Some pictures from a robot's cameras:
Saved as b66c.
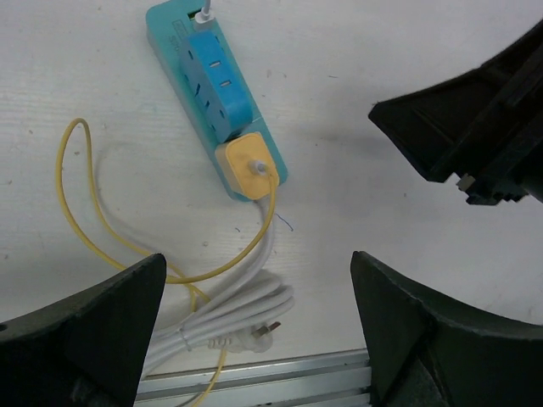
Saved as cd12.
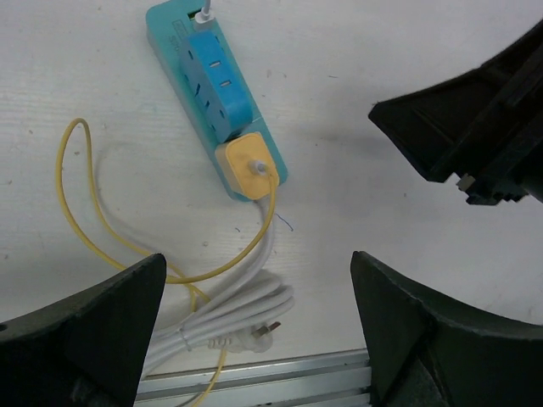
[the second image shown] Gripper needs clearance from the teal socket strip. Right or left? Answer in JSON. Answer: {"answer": "right"}
